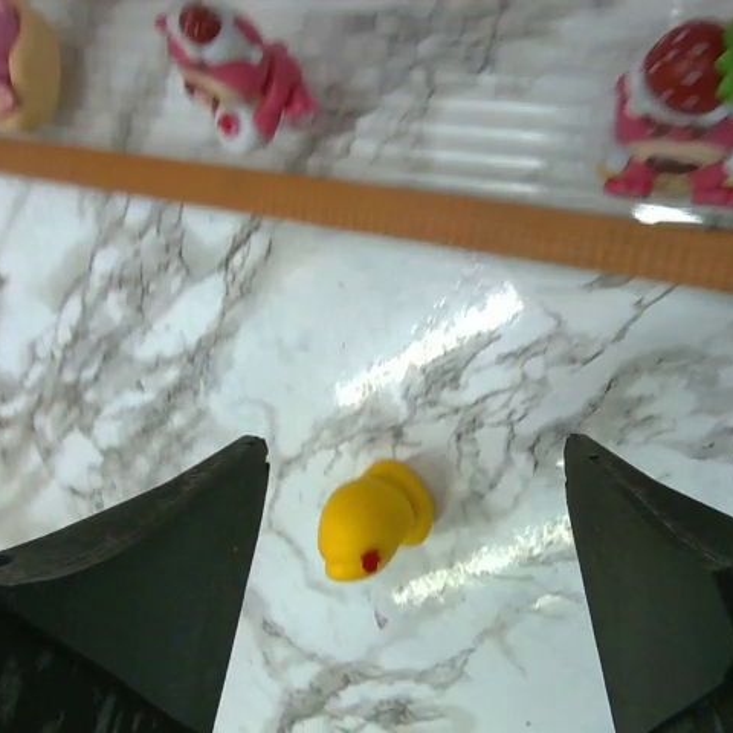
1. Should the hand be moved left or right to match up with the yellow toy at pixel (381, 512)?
Left
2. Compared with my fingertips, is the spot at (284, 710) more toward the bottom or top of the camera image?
Bottom
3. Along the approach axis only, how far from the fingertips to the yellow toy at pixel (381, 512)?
2.9 cm
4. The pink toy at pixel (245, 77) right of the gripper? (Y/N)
N
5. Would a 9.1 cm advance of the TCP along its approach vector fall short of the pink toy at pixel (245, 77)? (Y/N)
Y
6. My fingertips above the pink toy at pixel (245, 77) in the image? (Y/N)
N
